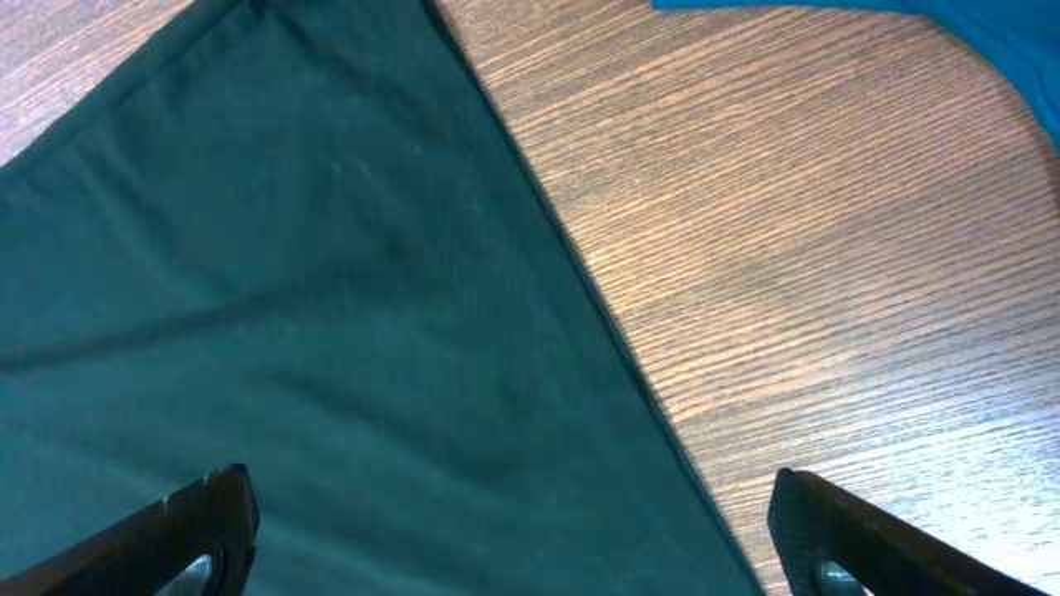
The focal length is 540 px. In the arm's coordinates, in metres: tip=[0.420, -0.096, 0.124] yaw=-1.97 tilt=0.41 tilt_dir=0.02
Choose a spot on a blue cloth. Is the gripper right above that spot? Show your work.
Blue cloth: pixel (1011, 30)
Going straight down, the gripper lands at: (582, 361)
Offset right in the image ≈ 0.144 m
Offset up in the image ≈ 0.121 m
Image right, in the arm's axes = (cos(yaw), sin(yaw)) = (cos(-1.97), sin(-1.97)) = (-0.389, -0.921)
Image up, in the arm's axes = (-sin(yaw), cos(yaw)) = (0.921, -0.389)
Move = offset right × image right + offset up × image up = 0.144 × (-0.389, -0.921) + 0.121 × (0.921, -0.389) = (0.055, -0.180) m
Goal = tip + move = (0.420, -0.096) + (0.055, -0.180) = (0.475, -0.276) m
Distance to move = √(0.055² + (-0.180)²) = 0.188 m
Lined up (within 0.02 m)? 0.188 ≥ 0.02, so no
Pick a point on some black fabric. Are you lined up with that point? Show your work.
Black fabric: pixel (300, 300)
Going straight down, the gripper lands at: (582, 361)
Offset right in the image ≈ -0.132 m
Offset up in the image ≈ 0.023 m
Image right, in the arm's axes = (cos(yaw), sin(yaw)) = (cos(-1.97), sin(-1.97)) = (-0.389, -0.921)
Image up, in the arm's axes = (-sin(yaw), cos(yaw)) = (0.921, -0.389)
Move = offset right × image right + offset up × image up = -0.132 × (-0.389, -0.921) + 0.023 × (0.921, -0.389) = (0.073, 0.113) m
Goal = tip + move = (0.420, -0.096) + (0.073, 0.113) = (0.493, 0.017) m
Distance to move = √(0.073² + 0.113²) = 0.135 m
Lined up (within 0.02 m)? 0.135 ≥ 0.02, so no
